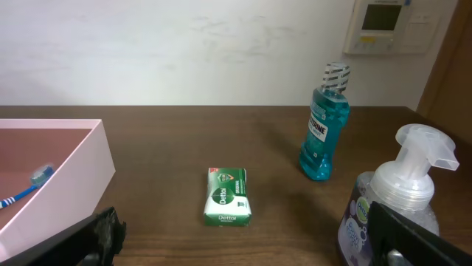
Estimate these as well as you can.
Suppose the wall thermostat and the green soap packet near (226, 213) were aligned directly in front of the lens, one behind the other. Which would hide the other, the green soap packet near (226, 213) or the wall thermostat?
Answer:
The green soap packet
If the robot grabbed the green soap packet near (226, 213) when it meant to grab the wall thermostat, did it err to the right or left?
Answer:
Left
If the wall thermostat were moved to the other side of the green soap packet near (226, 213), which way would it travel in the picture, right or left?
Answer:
Left
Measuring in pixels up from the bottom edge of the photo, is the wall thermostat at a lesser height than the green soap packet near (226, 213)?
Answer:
No
